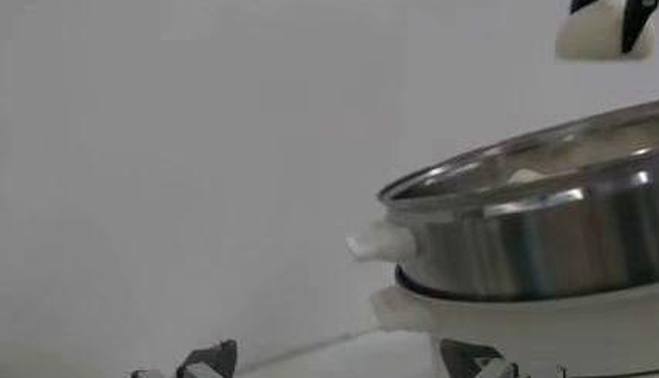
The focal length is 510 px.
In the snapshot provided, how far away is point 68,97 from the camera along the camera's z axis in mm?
687

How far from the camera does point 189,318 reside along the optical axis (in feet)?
2.35

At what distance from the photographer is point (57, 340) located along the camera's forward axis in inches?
27.95

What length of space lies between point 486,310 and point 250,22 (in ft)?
1.69

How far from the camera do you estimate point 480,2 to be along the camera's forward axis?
702mm

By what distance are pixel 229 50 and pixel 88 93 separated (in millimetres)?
200

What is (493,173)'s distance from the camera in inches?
21.15

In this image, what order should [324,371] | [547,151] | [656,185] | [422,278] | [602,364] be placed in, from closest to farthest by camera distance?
[656,185] → [602,364] → [422,278] → [547,151] → [324,371]

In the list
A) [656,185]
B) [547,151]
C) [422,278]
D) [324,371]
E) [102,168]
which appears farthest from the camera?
[102,168]

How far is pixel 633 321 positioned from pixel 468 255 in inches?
3.88

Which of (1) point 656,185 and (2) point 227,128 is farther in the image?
(2) point 227,128

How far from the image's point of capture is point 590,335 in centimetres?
29.5

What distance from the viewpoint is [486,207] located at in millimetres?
312

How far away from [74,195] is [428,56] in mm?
523

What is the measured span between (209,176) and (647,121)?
51.5cm

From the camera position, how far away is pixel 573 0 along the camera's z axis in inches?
19.28

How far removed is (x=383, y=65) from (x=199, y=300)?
1.366ft

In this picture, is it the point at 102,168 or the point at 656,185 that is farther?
the point at 102,168

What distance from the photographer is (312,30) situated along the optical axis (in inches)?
27.38

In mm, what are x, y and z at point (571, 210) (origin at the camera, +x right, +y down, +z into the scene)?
(134, 12, 285)

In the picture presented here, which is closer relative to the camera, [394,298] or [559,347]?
[559,347]

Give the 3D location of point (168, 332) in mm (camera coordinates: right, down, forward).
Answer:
(-235, 209, 717)

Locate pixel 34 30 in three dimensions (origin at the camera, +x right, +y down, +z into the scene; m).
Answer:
(-0.394, -0.211, 0.678)
